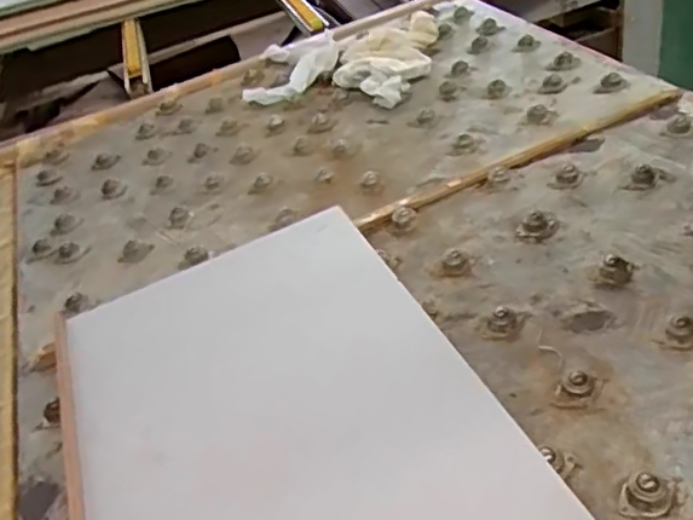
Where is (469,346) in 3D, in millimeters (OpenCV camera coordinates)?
(111, 78, 601)

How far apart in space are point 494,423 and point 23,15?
174.6 cm

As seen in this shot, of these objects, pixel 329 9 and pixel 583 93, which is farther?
pixel 329 9

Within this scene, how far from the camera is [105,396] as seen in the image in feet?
1.950

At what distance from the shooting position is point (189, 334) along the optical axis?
622mm

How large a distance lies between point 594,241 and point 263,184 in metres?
0.418

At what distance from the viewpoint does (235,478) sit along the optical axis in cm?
51.3

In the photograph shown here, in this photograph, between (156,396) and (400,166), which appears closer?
(156,396)

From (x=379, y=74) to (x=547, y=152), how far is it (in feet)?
1.021

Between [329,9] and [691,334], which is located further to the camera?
[329,9]

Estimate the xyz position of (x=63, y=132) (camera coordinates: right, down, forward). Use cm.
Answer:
(-45.8, -20.7, 112.0)

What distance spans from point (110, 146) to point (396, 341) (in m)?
0.672

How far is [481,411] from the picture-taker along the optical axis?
1.664ft

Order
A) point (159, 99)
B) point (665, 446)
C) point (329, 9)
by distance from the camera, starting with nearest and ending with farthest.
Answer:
point (665, 446)
point (159, 99)
point (329, 9)

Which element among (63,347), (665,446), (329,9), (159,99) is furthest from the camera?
(329,9)

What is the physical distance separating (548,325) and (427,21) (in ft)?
2.238

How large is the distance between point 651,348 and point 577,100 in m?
0.436

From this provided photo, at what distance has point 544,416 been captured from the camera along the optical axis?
53.2 cm

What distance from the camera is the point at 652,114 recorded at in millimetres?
815

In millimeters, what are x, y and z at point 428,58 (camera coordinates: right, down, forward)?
(125, -305, 1018)

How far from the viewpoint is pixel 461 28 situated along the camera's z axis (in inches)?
45.75

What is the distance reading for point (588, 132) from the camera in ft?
2.695

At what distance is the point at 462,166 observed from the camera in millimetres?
825
